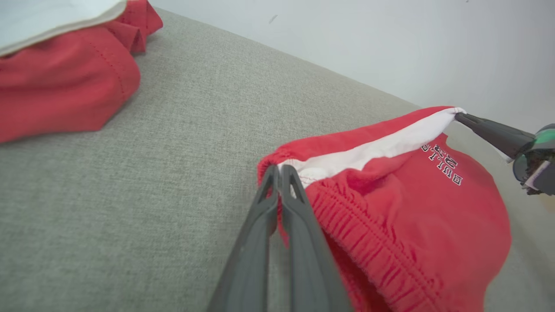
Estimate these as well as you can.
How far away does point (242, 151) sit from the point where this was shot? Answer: 15.0 centimeters
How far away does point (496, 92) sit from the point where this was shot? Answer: 59.8 centimeters
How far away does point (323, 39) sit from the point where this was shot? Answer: 44.4 centimeters
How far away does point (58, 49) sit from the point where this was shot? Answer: 9.7 centimeters
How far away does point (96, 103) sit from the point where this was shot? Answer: 11.1 centimeters
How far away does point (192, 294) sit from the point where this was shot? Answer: 9.4 centimeters
